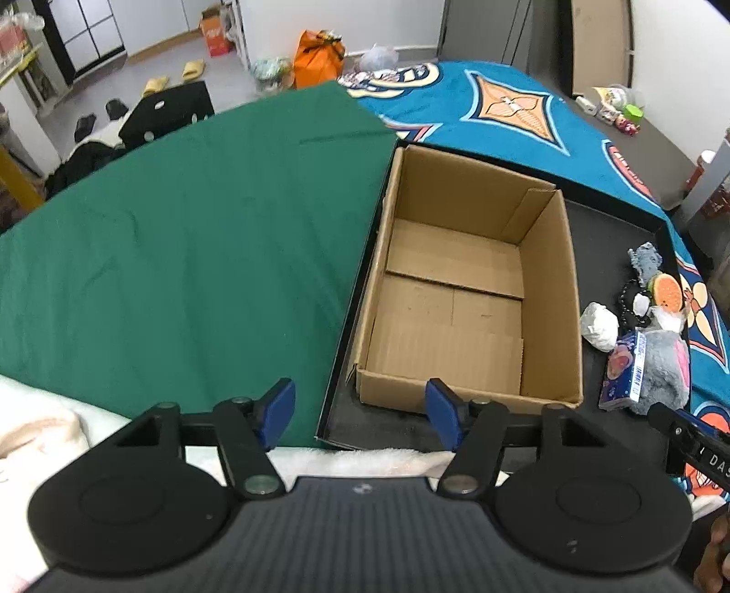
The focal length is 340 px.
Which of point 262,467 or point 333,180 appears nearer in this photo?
point 262,467

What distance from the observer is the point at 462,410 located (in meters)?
0.100

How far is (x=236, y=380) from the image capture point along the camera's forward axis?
0.278 metres

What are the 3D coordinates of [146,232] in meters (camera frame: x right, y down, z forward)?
(-0.263, -0.088, 0.350)

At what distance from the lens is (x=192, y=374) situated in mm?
279

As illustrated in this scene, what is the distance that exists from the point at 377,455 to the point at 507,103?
547mm

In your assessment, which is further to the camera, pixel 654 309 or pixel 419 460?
pixel 654 309

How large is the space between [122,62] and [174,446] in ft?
9.435

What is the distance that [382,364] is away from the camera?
268 mm

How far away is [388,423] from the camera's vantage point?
248 mm

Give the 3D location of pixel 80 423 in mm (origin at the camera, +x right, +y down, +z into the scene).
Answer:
(-265, 112, 223)

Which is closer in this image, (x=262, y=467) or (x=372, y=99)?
(x=262, y=467)

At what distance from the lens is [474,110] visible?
1.450 ft

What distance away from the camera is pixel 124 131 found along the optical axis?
772mm

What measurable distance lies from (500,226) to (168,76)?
6.337 ft

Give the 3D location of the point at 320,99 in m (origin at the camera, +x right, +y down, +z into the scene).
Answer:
(-0.062, -0.314, 0.451)

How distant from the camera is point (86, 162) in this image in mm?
748

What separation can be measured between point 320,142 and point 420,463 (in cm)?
39.0

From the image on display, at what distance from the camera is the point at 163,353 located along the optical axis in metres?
0.287

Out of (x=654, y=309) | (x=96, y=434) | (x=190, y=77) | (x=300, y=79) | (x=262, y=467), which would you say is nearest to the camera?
(x=262, y=467)

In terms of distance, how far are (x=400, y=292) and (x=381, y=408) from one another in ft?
0.337

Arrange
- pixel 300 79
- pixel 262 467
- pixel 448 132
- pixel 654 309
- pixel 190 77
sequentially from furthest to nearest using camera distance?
pixel 190 77
pixel 300 79
pixel 448 132
pixel 654 309
pixel 262 467

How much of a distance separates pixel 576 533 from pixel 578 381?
0.170 m
